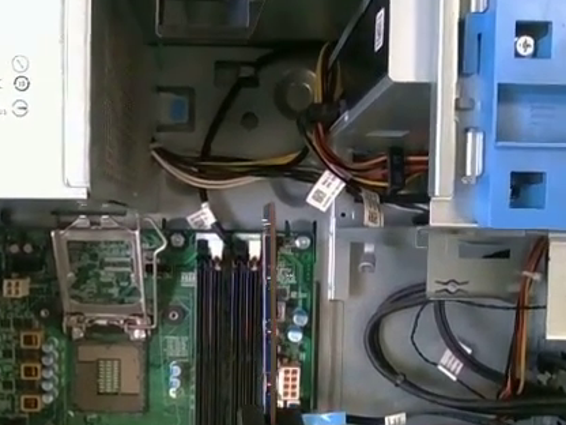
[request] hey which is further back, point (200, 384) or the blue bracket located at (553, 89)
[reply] Farther: point (200, 384)
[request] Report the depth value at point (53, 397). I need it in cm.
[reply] It's 29.5 cm away.
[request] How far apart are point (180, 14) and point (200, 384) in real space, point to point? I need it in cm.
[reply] About 20.5 cm, straight-line.
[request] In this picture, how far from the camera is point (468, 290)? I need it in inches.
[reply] It's roughly 10.9 in from the lens.
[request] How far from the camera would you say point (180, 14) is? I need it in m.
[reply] I'd say 0.174 m.
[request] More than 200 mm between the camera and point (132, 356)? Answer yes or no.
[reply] Yes
